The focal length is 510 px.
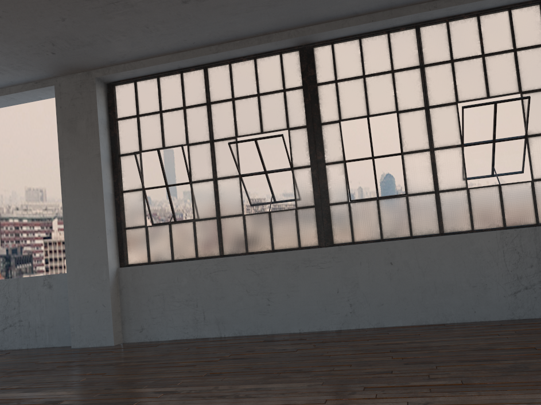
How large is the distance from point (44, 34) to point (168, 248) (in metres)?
2.60

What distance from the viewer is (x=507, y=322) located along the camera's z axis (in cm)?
480

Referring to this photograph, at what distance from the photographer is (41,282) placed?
6.33 m

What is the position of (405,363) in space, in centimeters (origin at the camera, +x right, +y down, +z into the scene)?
(95, 113, 349)

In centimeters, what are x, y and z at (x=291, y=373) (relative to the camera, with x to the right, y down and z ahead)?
(15, 121, 355)

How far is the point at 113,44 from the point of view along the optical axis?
5.55 meters

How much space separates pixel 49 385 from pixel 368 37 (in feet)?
15.0

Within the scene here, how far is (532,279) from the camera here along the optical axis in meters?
4.91

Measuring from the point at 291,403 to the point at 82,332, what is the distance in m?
3.91

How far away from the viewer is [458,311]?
5.06 m

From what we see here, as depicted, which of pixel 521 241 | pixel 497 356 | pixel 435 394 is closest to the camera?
pixel 435 394

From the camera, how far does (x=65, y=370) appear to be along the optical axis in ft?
14.8

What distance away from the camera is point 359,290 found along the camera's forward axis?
17.5 ft

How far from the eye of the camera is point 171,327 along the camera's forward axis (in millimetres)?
5830

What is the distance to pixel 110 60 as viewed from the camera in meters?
5.94

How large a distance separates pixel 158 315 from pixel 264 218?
1682 mm

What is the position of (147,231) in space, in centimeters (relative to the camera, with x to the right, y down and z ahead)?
(-147, 35, 608)

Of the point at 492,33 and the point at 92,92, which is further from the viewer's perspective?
the point at 92,92

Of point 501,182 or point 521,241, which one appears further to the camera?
point 501,182

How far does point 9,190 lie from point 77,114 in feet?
15.1

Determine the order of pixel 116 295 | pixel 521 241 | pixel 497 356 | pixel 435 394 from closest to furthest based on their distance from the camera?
1. pixel 435 394
2. pixel 497 356
3. pixel 521 241
4. pixel 116 295

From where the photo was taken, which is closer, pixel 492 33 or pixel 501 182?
pixel 492 33

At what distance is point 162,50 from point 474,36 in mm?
3364
